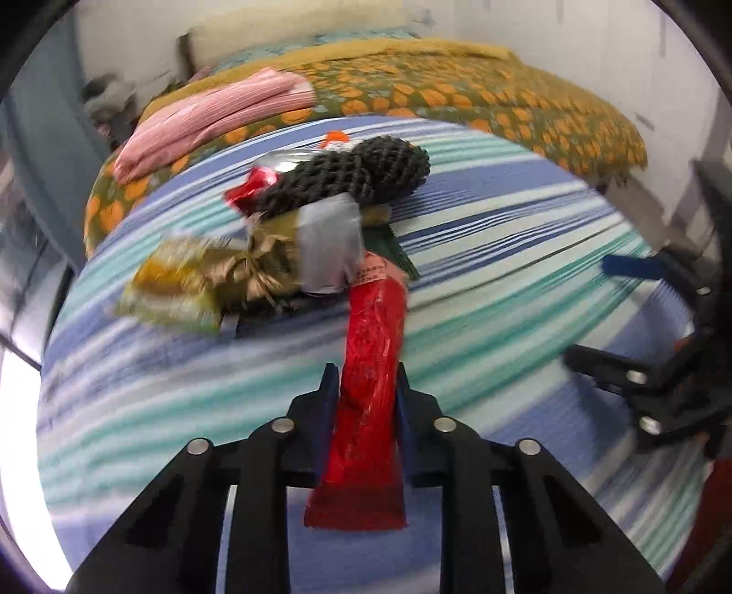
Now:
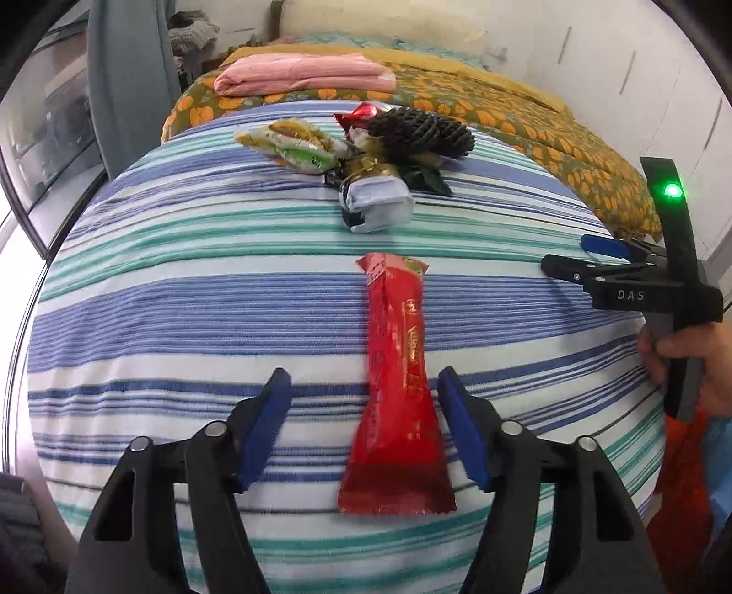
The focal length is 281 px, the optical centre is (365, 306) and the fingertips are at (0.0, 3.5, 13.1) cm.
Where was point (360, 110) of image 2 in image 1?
[252, 179]
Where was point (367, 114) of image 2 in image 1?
[261, 184]
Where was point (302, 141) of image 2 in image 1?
[171, 304]
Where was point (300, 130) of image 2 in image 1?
[170, 273]
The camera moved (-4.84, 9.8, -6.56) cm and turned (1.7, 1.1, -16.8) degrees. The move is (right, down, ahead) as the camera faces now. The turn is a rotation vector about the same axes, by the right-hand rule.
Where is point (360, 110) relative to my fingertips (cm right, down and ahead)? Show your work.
Same point in image 1: (252, 179)
Lens distortion: too large to triangulate
Depth by eye ≈ 23.3 cm
Right of the camera ≈ -0.5 cm
Down from the camera ≈ -19.9 cm
Offset = (right, down, depth) - fingertips = (-0.5, -19.9, 23.3) - (0.0, 3.5, 13.1) = (-0.5, -23.4, 10.2) cm
Would the fingertips close on that exact spot? no
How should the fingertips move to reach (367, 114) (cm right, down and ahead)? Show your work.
Same point in image 1: (261, 184)
Lens distortion: too large to triangulate
Depth by eye ≈ 23.0 cm
Right of the camera ≈ 0.2 cm
Down from the camera ≈ -19.0 cm
Offset = (right, down, depth) - fingertips = (0.2, -19.0, 23.0) - (0.0, 3.5, 13.1) = (0.2, -22.5, 9.9) cm
Would the fingertips close on that exact spot? no
